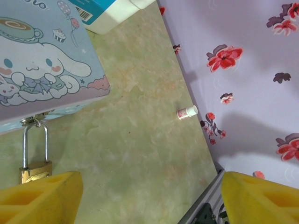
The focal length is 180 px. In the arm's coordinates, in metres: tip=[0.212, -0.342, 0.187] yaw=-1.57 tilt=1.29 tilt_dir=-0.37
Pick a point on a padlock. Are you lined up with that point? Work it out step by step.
Padlock: at (35, 170)
Spot straight below the gripper: (22, 198)
Error right in the picture: about -0.005 m, ignoring height (the point only appears right of the landing spot because of the viewpoint)
Error up in the picture: about 0.024 m
Picture right, in the arm's axes = (cos(yaw), sin(yaw)) = (cos(-1.57), sin(-1.57)) = (0.001, -1.000)
Picture up, in the arm's axes = (-sin(yaw), cos(yaw)) = (1.000, 0.001)
Move = error right * picture right + error up * picture up = -0.005 * (0.001, -1.000) + 0.024 * (1.000, 0.001) = (0.024, 0.005) m
Target = tip + move = (0.212, -0.342) + (0.024, 0.005) = (0.236, -0.337) m
Length of the move = sqrt(0.024^2 + 0.005^2) = 0.025 m
Lined up (within 0.02 m)? 0.025 >= 0.02, so no
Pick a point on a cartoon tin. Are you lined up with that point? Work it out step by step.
Cartoon tin: at (42, 60)
Spot straight below the gripper: (22, 198)
Error right in the picture: about -0.051 m, ignoring height (the point only appears right of the landing spot because of the viewpoint)
Error up in the picture: about 0.107 m
Picture right, in the arm's axes = (cos(yaw), sin(yaw)) = (cos(-1.57), sin(-1.57)) = (0.001, -1.000)
Picture up, in the arm's axes = (-sin(yaw), cos(yaw)) = (1.000, 0.001)
Move = error right * picture right + error up * picture up = -0.051 * (0.001, -1.000) + 0.107 * (1.000, 0.001) = (0.107, 0.051) m
Target = tip + move = (0.212, -0.342) + (0.107, 0.051) = (0.319, -0.291) m
Length of the move = sqrt(0.107^2 + 0.051^2) = 0.119 m
Lined up (within 0.02 m)? 0.119 >= 0.02, so no
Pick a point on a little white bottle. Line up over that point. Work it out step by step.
Little white bottle: at (187, 112)
Spot straight below the gripper: (22, 198)
Error right in the picture: about 0.302 m
Error up in the picture: about 0.249 m
Picture right, in the arm's axes = (cos(yaw), sin(yaw)) = (cos(-1.57), sin(-1.57)) = (0.001, -1.000)
Picture up, in the arm's axes = (-sin(yaw), cos(yaw)) = (1.000, 0.001)
Move = error right * picture right + error up * picture up = 0.302 * (0.001, -1.000) + 0.249 * (1.000, 0.001) = (0.249, -0.302) m
Target = tip + move = (0.212, -0.342) + (0.249, -0.302) = (0.461, -0.644) m
Length of the move = sqrt(0.249^2 + (-0.302)^2) = 0.391 m
Lined up already (within 0.02 m)? 0.391 >= 0.02, so no
